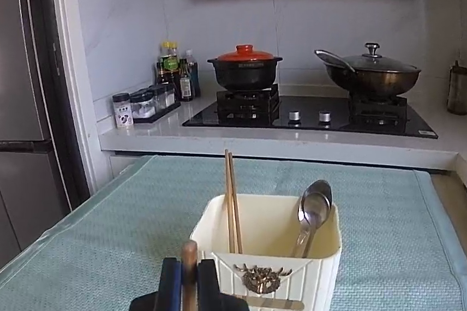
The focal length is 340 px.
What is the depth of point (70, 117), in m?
0.95
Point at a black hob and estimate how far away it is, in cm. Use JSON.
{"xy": [247, 109], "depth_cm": 103.8}
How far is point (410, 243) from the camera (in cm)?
46.4
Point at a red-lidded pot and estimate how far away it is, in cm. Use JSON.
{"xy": [241, 70], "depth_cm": 100.5}
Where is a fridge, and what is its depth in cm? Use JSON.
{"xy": [17, 161], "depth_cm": 117.1}
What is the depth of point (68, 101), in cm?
93.2
